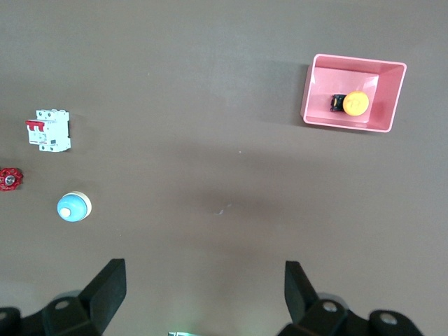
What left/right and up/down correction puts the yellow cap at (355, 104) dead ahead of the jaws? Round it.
22 cm to the right; 13 cm up.

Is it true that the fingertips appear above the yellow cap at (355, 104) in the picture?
No.

